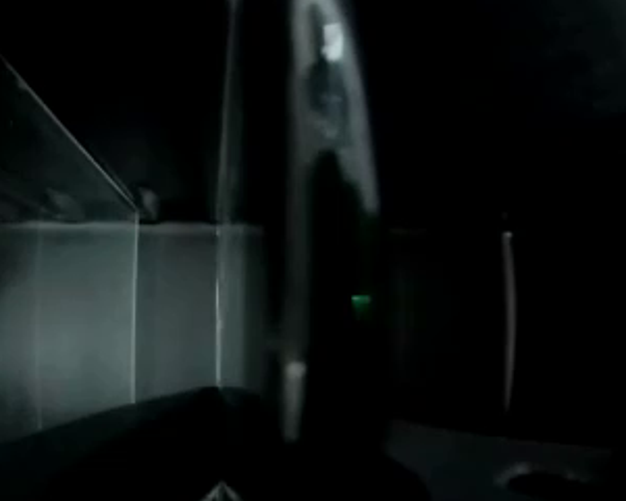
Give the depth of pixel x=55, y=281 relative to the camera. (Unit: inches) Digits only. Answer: 8
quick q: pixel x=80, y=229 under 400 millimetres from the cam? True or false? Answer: true
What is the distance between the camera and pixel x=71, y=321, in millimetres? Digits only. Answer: 202
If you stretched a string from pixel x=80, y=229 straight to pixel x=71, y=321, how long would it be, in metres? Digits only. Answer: 0.08
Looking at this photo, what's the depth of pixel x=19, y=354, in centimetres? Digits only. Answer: 18
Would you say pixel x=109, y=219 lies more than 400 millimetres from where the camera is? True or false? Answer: false
